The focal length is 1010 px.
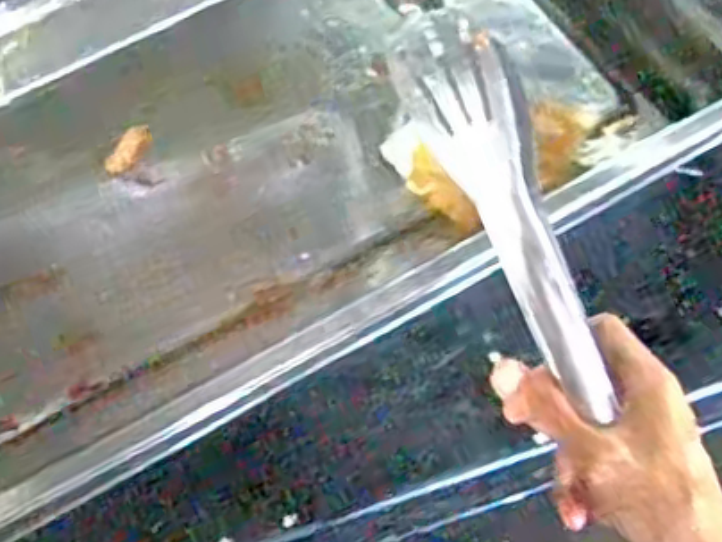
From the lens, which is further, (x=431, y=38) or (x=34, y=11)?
(x=34, y=11)

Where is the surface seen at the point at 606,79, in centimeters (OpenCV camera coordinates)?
(15.3, -11.9, 62.8)

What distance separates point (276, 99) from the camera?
62.6cm

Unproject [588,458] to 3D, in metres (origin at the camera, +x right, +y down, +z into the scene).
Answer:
(0.094, 0.077, 0.414)

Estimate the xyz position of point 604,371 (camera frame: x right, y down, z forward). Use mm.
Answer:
(105, 43, 432)

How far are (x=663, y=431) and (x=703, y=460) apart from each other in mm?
19

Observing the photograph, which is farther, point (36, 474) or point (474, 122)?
point (36, 474)

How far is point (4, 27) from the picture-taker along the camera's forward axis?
1.825 feet

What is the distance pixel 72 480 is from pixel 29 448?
0.030 metres

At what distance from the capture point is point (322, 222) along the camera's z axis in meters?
0.603

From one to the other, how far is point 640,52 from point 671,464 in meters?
0.310

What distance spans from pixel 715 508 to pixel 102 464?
0.333 meters

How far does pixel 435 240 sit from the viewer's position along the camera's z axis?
0.581m

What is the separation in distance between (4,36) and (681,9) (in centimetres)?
39.6

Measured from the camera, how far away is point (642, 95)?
0.623 m

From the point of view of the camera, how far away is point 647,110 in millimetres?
622

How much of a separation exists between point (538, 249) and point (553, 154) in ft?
0.661

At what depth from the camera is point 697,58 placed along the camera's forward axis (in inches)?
23.49

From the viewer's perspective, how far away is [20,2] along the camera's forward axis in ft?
1.816

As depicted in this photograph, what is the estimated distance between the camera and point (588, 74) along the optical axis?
630 millimetres
